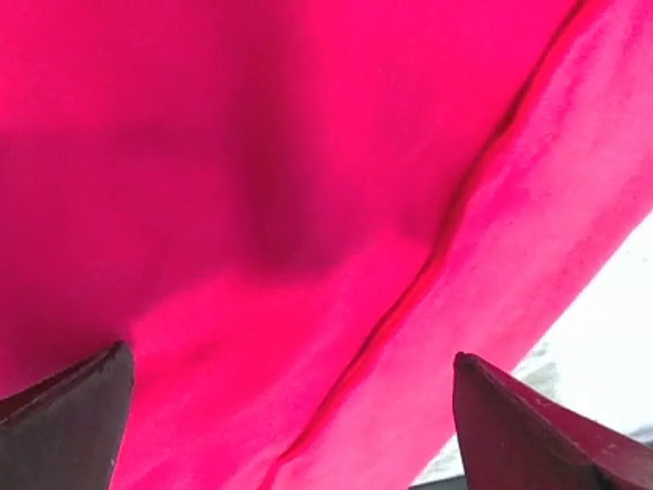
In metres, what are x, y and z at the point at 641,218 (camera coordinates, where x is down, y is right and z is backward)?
(-0.010, 0.117, -0.228)

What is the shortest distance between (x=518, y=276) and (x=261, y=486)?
5.13 inches

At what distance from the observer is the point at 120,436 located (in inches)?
5.44

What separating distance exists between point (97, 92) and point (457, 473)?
0.299 meters

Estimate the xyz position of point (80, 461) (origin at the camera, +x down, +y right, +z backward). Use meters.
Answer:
(0.042, -0.047, -0.113)

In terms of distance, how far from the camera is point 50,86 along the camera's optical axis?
11.6 centimetres

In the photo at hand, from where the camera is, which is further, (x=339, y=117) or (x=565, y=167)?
(x=565, y=167)

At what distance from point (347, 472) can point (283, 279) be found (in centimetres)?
13.5

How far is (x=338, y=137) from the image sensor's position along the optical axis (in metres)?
0.149

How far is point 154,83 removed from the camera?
124 millimetres

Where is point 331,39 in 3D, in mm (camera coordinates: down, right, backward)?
(-43, 1, -132)

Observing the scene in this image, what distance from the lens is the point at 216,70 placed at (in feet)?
0.418

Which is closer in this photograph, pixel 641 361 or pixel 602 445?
pixel 602 445

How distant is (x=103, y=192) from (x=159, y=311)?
0.134 feet

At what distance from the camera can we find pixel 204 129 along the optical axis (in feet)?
0.441

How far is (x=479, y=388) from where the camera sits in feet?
0.402

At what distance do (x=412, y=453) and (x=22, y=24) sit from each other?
0.246 metres

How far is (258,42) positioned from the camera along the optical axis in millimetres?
127

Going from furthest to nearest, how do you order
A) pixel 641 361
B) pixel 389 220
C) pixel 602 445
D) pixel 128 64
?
pixel 641 361
pixel 389 220
pixel 128 64
pixel 602 445

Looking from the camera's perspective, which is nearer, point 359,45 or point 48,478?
point 48,478

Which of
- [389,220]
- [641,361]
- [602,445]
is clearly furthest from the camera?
[641,361]

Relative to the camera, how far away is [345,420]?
236 millimetres

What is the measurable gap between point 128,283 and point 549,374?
231 millimetres
